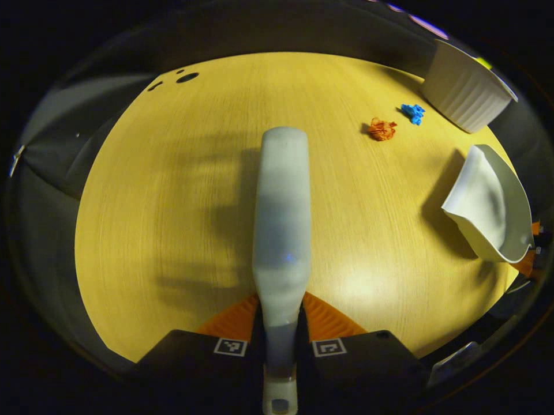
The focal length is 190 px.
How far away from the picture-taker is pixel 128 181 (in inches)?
6.55

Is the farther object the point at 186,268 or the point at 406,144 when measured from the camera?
the point at 406,144

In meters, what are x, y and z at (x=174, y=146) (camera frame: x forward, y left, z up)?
(0.179, 0.119, 0.081)

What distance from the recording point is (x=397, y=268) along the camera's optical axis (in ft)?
0.43

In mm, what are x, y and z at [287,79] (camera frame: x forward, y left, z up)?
(220, -16, 224)

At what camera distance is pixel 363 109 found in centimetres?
19.5

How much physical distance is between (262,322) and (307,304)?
0.112ft

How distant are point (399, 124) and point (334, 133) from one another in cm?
11.2

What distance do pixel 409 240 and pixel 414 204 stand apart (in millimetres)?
43

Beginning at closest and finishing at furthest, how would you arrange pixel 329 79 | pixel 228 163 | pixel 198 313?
1. pixel 198 313
2. pixel 228 163
3. pixel 329 79

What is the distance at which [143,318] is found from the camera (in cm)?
11.7

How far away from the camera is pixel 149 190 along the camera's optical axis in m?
0.16

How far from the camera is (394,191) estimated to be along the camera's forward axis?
0.16 meters

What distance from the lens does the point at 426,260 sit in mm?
132

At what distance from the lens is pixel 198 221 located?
5.94 inches

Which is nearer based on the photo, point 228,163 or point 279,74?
point 228,163

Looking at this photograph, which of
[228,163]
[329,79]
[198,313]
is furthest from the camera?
[329,79]

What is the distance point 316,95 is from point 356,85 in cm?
9.5

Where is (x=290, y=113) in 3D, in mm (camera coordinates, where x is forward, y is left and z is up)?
(191, -16, 127)

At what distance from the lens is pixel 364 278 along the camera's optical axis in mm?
132

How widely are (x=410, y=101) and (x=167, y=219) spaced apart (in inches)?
16.09

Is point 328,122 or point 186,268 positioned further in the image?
point 328,122

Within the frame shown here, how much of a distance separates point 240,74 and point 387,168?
28.4 cm
